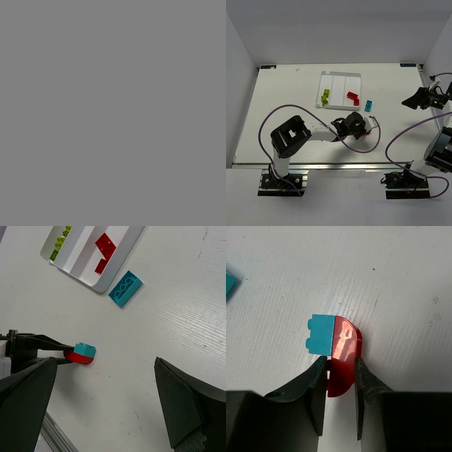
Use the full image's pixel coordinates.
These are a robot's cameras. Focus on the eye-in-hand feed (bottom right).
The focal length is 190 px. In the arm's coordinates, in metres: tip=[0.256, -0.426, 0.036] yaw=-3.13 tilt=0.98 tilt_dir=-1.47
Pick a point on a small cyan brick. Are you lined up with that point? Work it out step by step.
Small cyan brick: pixel (321, 340)
Spot straight below the gripper: (341, 361)
Offset right in the picture ≈ -0.015 m
Offset up in the picture ≈ 0.016 m
Picture right, in the arm's axes = (cos(yaw), sin(yaw)) = (cos(-3.13), sin(-3.13)) = (-1.000, -0.012)
Picture up, in the arm's axes = (-sin(yaw), cos(yaw)) = (0.012, -1.000)
Move = offset right × picture right + offset up × picture up = -0.015 × (-1.000, -0.012) + 0.016 × (0.012, -1.000) = (0.015, -0.016) m
New position = tip + move = (0.256, -0.426) + (0.015, -0.016) = (0.271, -0.442) m
Distance to move = √(0.015² + (-0.016)²) = 0.022 m
Lined up (within 0.02 m)? 0.022 ≥ 0.02, so no
